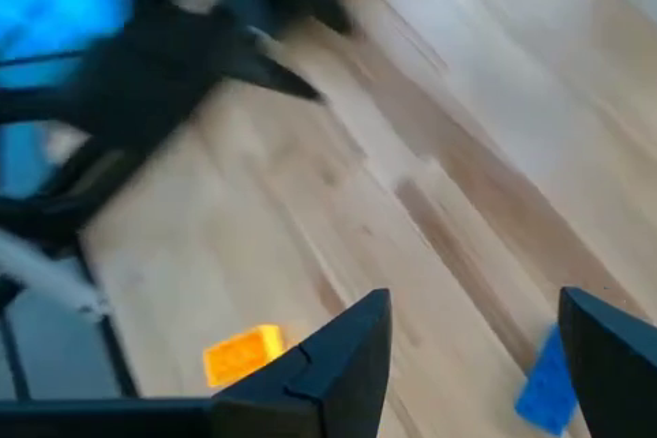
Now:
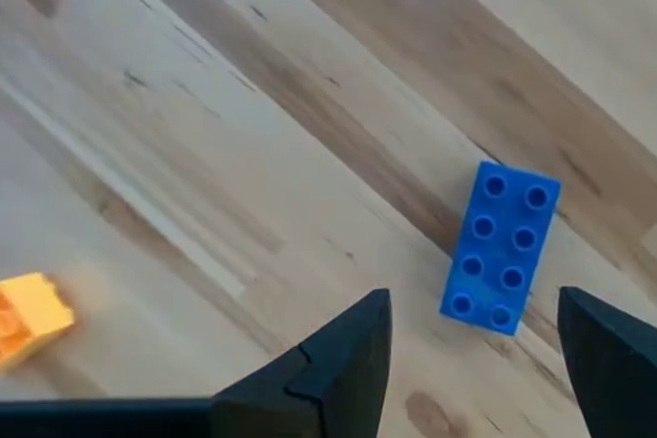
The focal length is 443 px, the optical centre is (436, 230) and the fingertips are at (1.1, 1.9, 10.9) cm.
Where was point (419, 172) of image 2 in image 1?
[515, 317]
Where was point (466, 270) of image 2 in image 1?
[535, 387]
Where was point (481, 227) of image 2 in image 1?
[549, 362]
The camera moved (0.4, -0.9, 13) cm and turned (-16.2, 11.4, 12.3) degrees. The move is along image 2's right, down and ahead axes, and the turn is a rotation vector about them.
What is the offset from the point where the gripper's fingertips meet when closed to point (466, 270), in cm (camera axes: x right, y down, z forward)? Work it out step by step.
In image 1: (535, 387)
Lens distortion: small
Corrected for the turn = (535, 387) rotated by (16.2, -11.4, -12.3) degrees = (458, 240)
Shift in y = 240 - 270 = -30 px
Pixels from centre = 240 - 230 = 10 px
Depth = (focal length × move down - pixels from centre × move ahead) / shift = (443 × (-0.9) - 10 × 13) / (-30) = (-398.7 - 130) / (-30) = -528.7 / (-30) = 17.6 cm
Right of the camera = (x - centre x) × depth / focal length = (466 - 436) × 17.6 / 443 = 1.2 cm
Down from the camera = (y - centre y) × depth / focal length = (270 - 230) × 17.6 / 443 = 1.6 cm
From the fingertips = (right, down, depth) - fingertips = (1.2, 1.6, 17.6) - (1.1, 1.9, 10.9) = (0.1, -0.3, 6.7) cm
Between the fingers? no
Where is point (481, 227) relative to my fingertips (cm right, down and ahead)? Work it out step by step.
In image 1: (549, 362)
Lens distortion: small
Corrected for the turn = (549, 362) rotated by (16.2, -11.4, -12.3) degrees = (467, 216)
Shift in x = 467 - 481 = -14 px
Pixels from centre = 467 - 436 = 31 px
Depth = (focal length × move right - pixels from centre × move ahead) / shift = (443 × 0.4 - 31 × 13) / (-14) = (177.2 - 403) / (-14) = -225.8 / (-14) = 16.1 cm
Right of the camera = (x - centre x) × depth / focal length = (481 - 436) × 16.1 / 443 = 1.6 cm
Down from the camera = (y - centre y) × depth / focal length = (227 - 230) × 16.1 / 443 = -0.1 cm
From the fingertips = (right, down, depth) - fingertips = (1.6, -0.1, 16.1) - (1.1, 1.9, 10.9) = (0.5, -2.0, 5.2) cm
Between the fingers? no
